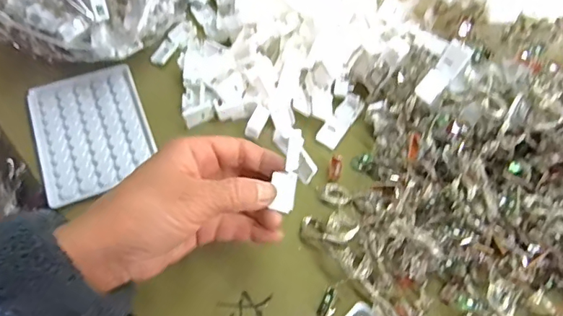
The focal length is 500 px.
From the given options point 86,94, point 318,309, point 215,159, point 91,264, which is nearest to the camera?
point 91,264

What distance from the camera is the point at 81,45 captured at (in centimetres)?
42.1

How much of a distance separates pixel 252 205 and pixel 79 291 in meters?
0.111

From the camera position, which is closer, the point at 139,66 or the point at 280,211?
the point at 280,211

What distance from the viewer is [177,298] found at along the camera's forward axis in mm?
368

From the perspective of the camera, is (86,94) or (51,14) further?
(86,94)

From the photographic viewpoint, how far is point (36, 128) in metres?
0.441

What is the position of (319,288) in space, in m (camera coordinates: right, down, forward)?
(0.029, 0.099, 0.376)

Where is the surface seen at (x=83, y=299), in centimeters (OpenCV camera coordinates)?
(-11.0, 7.8, 27.7)

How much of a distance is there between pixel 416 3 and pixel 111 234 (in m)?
0.344

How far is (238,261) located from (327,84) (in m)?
0.180

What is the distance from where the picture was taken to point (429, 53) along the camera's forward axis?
41.4 cm

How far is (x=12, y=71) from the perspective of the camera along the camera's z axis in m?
0.481

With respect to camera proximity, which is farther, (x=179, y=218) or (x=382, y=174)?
(x=382, y=174)

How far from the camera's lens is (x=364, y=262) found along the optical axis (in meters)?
0.368

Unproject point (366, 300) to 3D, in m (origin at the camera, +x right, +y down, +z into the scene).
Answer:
(0.062, 0.105, 0.367)

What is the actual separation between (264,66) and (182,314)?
223 mm

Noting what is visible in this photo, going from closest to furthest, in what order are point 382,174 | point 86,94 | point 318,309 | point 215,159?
point 215,159 → point 318,309 → point 382,174 → point 86,94

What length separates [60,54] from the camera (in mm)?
445

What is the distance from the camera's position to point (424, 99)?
41.1 centimetres

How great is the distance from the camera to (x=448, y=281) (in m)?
0.377

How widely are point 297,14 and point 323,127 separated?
0.105 meters

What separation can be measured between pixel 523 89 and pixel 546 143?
45 mm
